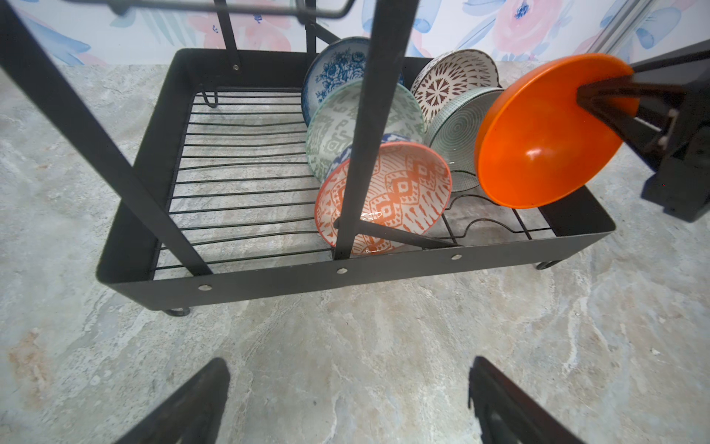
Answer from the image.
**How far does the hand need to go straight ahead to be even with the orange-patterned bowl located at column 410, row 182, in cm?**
17.5

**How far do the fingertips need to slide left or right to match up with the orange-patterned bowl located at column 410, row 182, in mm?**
right 63

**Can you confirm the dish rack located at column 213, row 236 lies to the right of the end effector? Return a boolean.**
False

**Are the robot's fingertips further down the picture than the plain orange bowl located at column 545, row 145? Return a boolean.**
True

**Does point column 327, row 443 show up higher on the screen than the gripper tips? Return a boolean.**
False

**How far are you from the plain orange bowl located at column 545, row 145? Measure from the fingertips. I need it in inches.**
10.3

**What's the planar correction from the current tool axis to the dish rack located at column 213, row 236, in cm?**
left 13.5; down 3.3

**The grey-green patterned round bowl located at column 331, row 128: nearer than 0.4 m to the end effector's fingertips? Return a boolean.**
True

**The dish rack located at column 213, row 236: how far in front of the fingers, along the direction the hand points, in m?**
0.162

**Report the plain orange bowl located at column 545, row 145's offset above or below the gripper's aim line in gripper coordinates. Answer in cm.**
up 4.7

